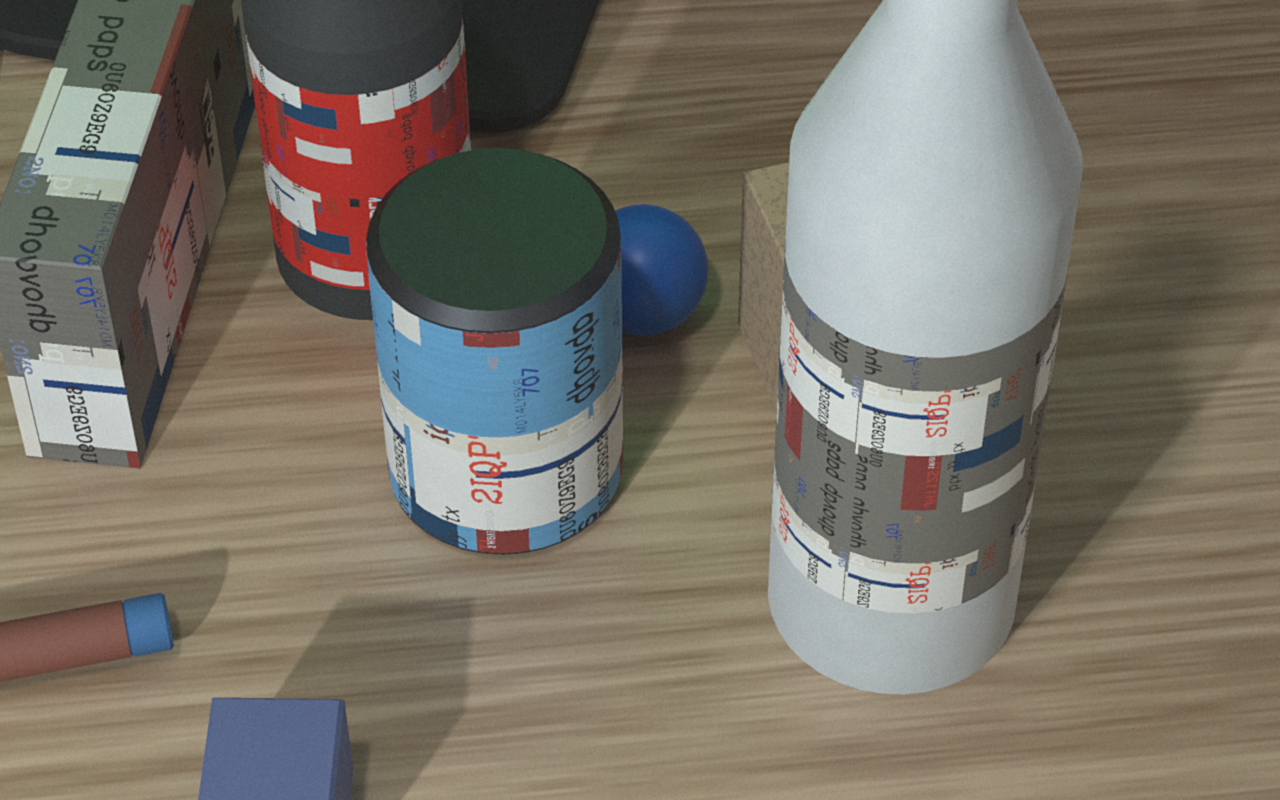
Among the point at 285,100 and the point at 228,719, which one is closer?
the point at 228,719

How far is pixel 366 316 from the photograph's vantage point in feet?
3.265

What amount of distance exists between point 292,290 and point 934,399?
0.287 meters

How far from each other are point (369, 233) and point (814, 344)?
14.8 centimetres

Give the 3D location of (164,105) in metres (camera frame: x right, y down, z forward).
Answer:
(-0.148, -0.092, 0.938)

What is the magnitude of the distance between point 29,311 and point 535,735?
19.8 centimetres

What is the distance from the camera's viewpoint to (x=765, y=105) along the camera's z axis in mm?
1064

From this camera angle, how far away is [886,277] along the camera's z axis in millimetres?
765

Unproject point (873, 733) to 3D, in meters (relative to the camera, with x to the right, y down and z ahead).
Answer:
(0.069, 0.098, 0.887)

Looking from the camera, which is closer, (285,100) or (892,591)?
(892,591)

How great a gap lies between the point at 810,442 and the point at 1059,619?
0.420 ft

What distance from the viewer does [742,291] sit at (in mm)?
978

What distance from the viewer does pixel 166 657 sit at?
0.906 meters

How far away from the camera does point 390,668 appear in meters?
0.903

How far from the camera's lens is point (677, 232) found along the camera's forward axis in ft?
3.174

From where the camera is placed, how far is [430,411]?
34.79 inches

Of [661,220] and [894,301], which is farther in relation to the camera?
[661,220]
